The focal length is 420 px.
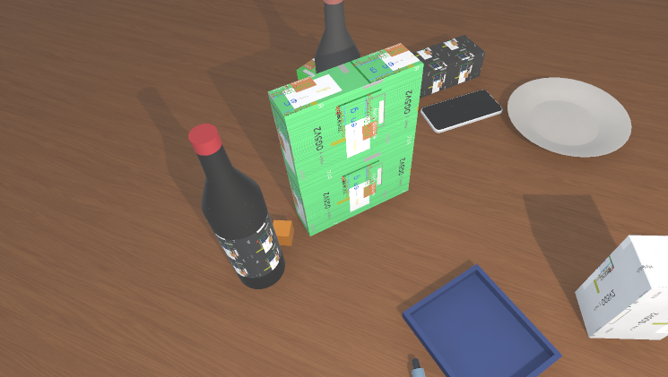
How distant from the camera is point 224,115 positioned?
2.961 ft

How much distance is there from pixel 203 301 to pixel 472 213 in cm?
45.9

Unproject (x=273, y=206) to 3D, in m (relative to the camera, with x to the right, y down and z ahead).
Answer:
(-0.108, 0.032, 0.747)

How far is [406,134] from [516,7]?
2.304 feet

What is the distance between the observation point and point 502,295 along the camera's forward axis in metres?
0.60

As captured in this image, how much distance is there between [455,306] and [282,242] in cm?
28.5

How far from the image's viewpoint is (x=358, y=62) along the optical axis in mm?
545

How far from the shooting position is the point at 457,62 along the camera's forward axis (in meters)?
0.86

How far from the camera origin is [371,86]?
1.708 feet

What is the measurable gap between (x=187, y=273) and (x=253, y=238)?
200 mm

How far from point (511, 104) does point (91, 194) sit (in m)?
0.83

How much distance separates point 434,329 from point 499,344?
0.09 meters

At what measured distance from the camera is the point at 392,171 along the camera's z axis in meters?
0.68

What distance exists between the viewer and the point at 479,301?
0.61 meters

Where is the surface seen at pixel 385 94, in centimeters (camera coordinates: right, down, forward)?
(6.6, -12.2, 54.2)

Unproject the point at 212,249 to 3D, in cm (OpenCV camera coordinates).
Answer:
(-20.1, 10.1, 70.2)

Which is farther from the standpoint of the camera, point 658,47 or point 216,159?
point 658,47

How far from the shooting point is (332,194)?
0.65 meters

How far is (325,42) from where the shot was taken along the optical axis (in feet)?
2.15
